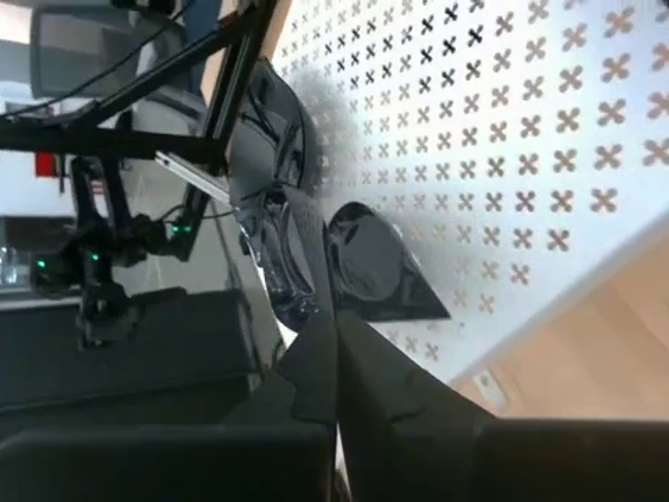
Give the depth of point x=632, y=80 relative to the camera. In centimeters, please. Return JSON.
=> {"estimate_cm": 12.0}
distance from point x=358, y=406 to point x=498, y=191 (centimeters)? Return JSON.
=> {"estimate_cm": 9.9}
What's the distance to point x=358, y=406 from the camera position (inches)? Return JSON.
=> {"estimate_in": 3.1}
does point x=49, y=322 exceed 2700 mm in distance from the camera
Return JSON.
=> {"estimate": false}
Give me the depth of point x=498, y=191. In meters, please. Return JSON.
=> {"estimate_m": 0.152}
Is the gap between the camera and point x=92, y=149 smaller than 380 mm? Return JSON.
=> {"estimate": false}
